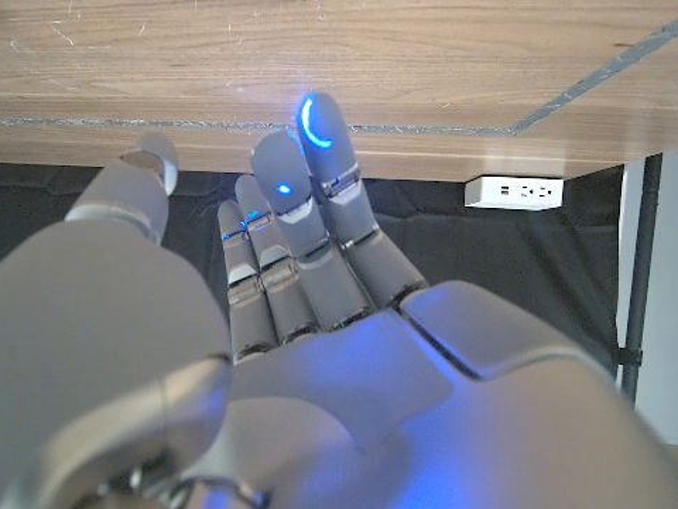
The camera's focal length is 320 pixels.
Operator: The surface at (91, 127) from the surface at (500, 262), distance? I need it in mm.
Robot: About 737 mm, straight-line.
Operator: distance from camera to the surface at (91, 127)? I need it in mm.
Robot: Somewhere near 410 mm.
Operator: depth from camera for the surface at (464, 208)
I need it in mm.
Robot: I'd estimate 674 mm.
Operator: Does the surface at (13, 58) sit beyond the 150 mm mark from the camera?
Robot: Yes
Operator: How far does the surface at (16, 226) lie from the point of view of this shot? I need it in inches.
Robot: 24.9 in or so.
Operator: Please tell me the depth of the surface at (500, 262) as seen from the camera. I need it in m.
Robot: Its depth is about 0.671 m.
